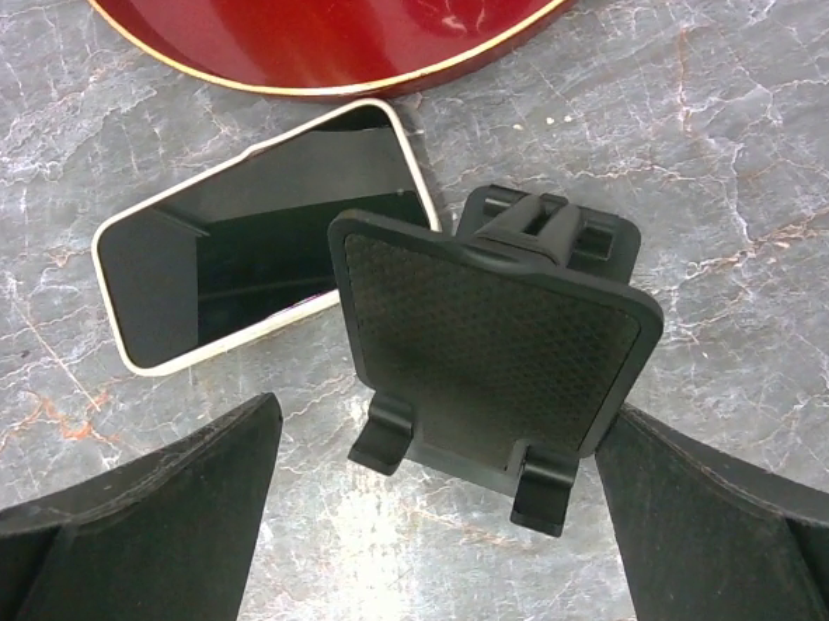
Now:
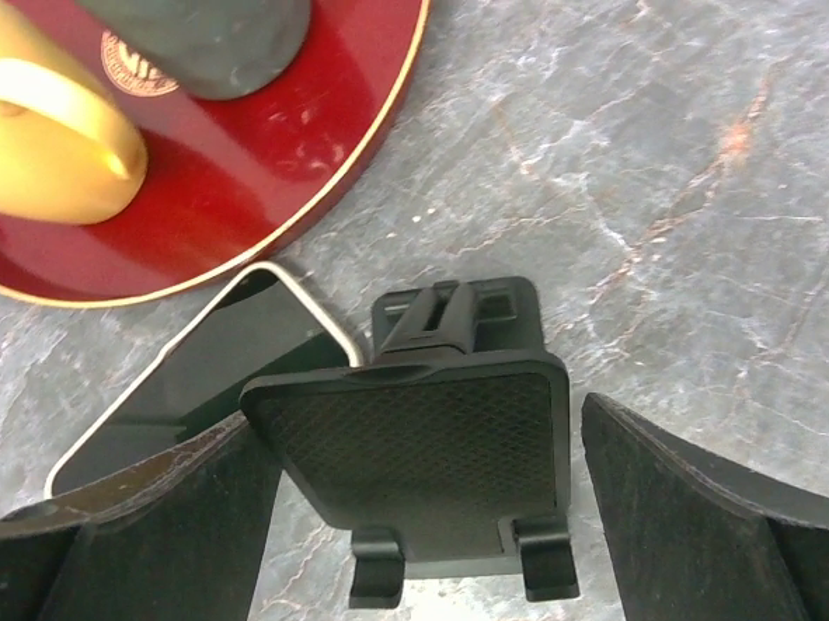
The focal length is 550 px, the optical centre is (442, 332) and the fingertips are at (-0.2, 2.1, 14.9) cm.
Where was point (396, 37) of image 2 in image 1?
out of view
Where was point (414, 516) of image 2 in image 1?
[440, 403]
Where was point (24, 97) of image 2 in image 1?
out of view
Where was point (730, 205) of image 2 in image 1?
out of view
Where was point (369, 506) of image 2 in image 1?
[404, 377]
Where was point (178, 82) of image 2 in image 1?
out of view
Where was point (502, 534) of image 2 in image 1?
[513, 454]
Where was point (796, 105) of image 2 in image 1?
out of view
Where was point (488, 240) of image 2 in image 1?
[613, 173]
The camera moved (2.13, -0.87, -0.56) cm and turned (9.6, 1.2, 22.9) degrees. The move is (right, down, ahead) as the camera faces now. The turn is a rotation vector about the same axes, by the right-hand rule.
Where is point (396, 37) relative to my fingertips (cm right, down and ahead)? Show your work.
In image 1: out of view, so can't triangulate
Depth by eye ≈ 25.6 cm
Right of the camera ≈ -2.2 cm
Down from the camera ≈ -13.9 cm
Offset = (right, down, depth) - fingertips = (-2.2, -13.9, 25.6) - (-0.2, 2.1, 14.9) = (-2.0, -16.0, 10.7) cm
Would closing now pinch that exact spot? no
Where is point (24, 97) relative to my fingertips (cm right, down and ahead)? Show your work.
In image 1: out of view, so can't triangulate
Depth by eye ≈ 17.5 cm
Right of the camera ≈ -13.5 cm
Down from the camera ≈ -7.6 cm
Offset = (right, down, depth) - fingertips = (-13.5, -7.6, 17.5) - (-0.2, 2.1, 14.9) = (-13.3, -9.7, 2.6) cm
Would closing now pinch that exact spot? no
